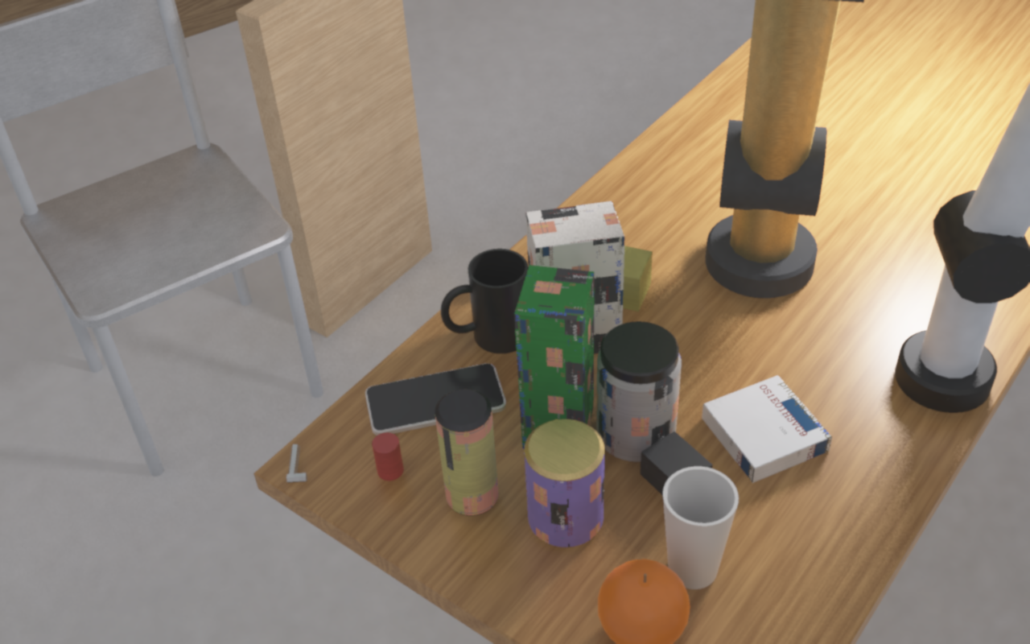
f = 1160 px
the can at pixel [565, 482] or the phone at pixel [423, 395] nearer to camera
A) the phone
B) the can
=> B
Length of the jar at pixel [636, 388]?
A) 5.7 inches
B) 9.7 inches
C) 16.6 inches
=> A
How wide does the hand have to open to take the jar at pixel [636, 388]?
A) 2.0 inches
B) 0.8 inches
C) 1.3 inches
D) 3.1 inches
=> D
